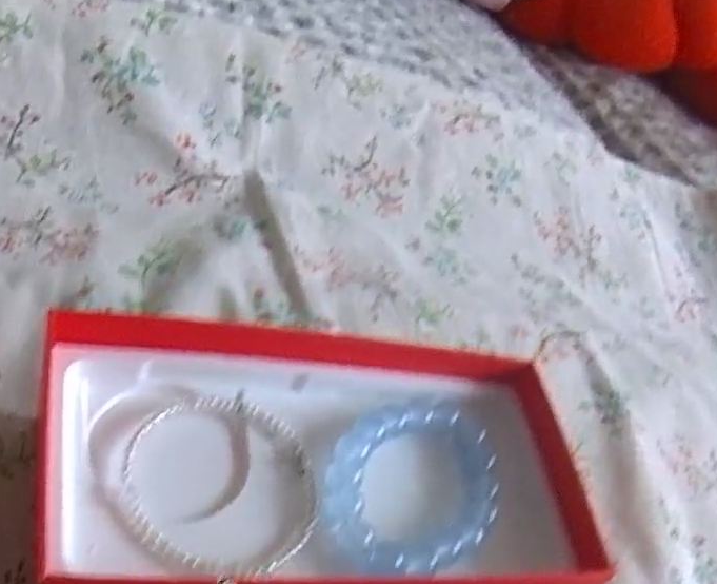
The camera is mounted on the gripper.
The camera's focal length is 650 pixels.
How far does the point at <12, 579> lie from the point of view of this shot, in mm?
Roughly 211 millimetres.
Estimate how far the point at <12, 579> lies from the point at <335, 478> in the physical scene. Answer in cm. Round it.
About 11 centimetres apart.
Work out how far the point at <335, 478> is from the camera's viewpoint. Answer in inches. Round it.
Close to 10 inches.
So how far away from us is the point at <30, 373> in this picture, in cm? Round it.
27 centimetres from the camera.
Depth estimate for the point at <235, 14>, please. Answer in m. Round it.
Somewhere near 0.51 metres.
